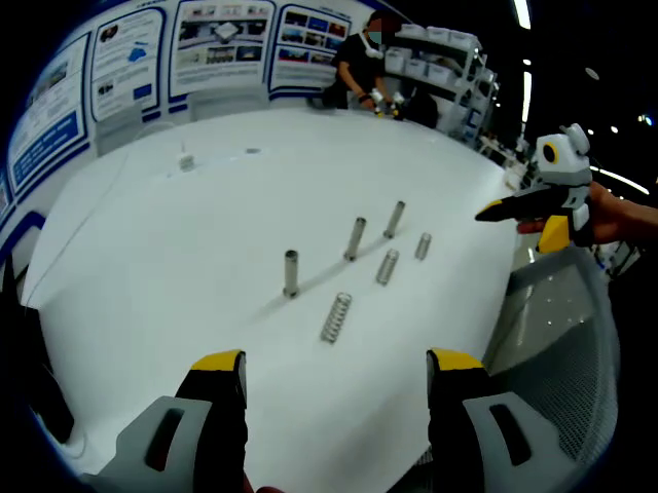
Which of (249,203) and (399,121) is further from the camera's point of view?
(399,121)

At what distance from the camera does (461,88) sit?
1.442 m

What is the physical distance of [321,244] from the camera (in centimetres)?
27.6

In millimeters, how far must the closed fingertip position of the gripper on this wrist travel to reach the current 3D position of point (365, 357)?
81

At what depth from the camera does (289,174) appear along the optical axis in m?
0.400

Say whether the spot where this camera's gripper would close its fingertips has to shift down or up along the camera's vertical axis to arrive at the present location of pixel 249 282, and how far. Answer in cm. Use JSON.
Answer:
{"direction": "up", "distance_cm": 2.6}

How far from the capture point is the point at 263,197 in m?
0.331

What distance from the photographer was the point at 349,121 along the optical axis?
0.901 metres

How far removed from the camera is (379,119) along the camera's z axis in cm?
116.2

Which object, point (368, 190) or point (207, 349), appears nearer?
point (207, 349)

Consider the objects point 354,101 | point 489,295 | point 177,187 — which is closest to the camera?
point 489,295

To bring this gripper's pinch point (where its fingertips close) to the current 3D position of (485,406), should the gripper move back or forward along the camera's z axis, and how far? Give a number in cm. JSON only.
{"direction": "back", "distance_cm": 6.7}

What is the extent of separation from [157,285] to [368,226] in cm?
29.4

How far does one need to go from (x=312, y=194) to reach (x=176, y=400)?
343mm

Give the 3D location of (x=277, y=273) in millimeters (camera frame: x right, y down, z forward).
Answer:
(-61, 24, 232)

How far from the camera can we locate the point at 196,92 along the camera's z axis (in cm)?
64.1

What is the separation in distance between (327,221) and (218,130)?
610mm

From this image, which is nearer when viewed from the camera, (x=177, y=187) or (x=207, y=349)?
(x=207, y=349)

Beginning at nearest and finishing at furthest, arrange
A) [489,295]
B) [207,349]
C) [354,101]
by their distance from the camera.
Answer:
[207,349], [489,295], [354,101]

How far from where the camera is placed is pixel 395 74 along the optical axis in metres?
1.848

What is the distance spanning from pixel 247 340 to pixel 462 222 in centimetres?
43.1

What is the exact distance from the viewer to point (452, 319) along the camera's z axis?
0.223 m

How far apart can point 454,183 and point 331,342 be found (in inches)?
23.60

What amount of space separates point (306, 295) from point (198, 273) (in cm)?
12.5

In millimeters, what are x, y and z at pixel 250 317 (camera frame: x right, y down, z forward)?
(-78, 63, 191)

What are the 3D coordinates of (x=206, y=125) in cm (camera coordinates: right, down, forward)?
(-50.4, -50.3, 65.6)

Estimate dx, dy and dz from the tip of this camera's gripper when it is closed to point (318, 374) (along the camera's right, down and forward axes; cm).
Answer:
(-1.6, 4.6, 4.9)
